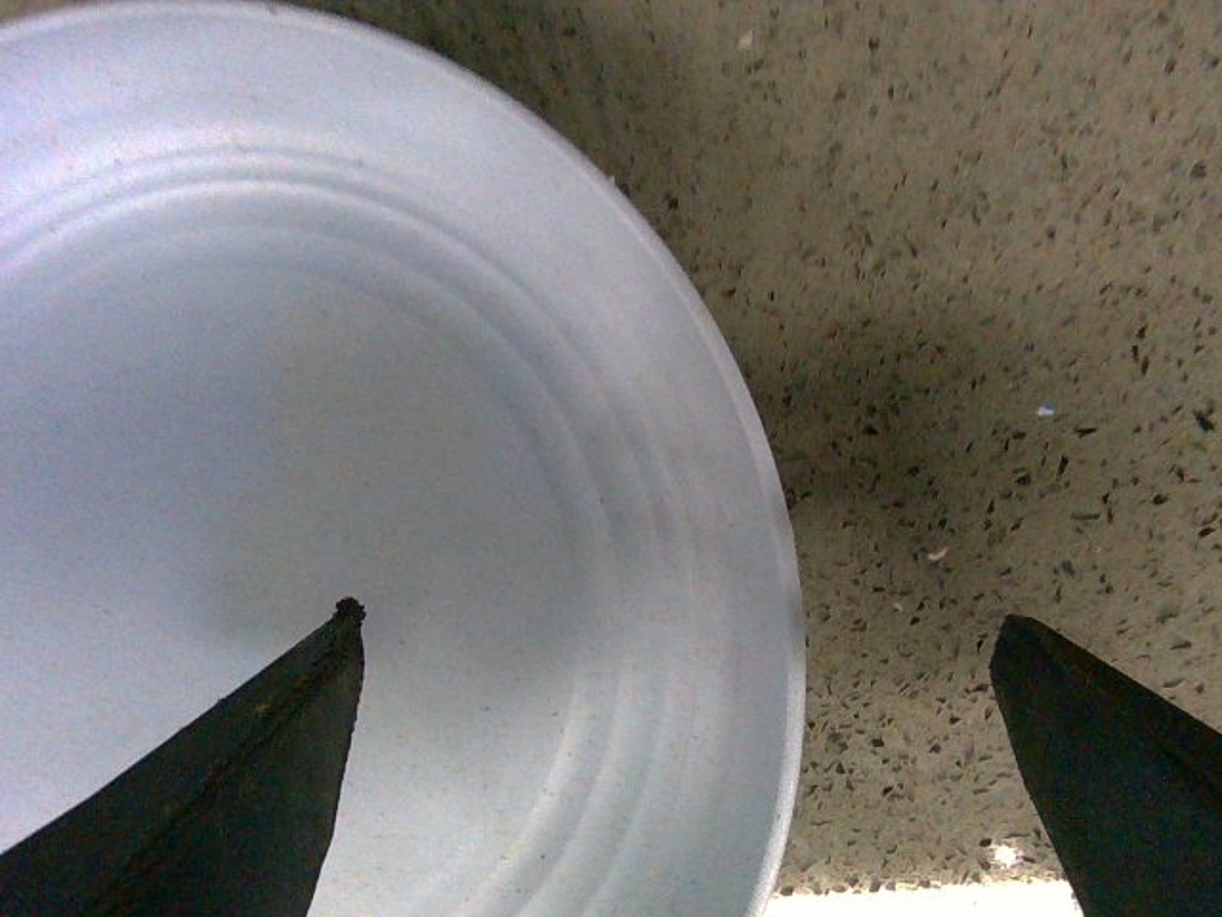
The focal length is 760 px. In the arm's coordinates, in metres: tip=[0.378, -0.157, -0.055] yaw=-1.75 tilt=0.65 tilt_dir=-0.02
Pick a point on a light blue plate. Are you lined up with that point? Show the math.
Light blue plate: pixel (287, 384)
Where the gripper would land, going straight down: (678, 619)
Gap right in the image ≈ -0.075 m
Gap up in the image ≈ 0.042 m
Image right, in the arm's axes = (cos(yaw), sin(yaw)) = (cos(-1.75), sin(-1.75)) = (-0.178, -0.984)
Image up, in the arm's axes = (-sin(yaw), cos(yaw)) = (0.984, -0.178)
Move = gap right * image right + gap up * image up = -0.075 * (-0.178, -0.984) + 0.042 * (0.984, -0.178) = (0.055, 0.066) m
Target = tip + move = (0.378, -0.157) + (0.055, 0.066) = (0.433, -0.091) m
Distance to move = sqrt(0.055^2 + 0.066^2) = 0.086 m
Lined up (within 0.02 m)? 0.086 >= 0.02, so no
